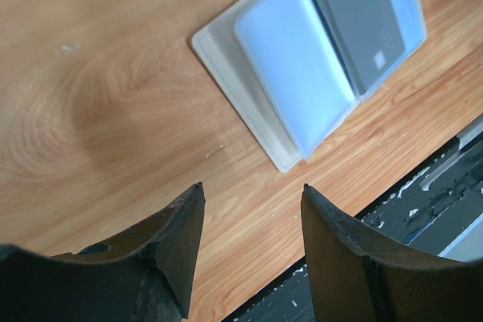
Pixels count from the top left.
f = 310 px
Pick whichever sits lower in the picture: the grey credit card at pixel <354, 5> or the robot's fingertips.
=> The robot's fingertips
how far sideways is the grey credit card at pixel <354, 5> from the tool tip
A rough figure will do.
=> Right: 0.06 m
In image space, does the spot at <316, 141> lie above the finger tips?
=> Yes
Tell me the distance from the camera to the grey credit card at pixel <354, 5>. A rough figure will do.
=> Approx. 0.18 m
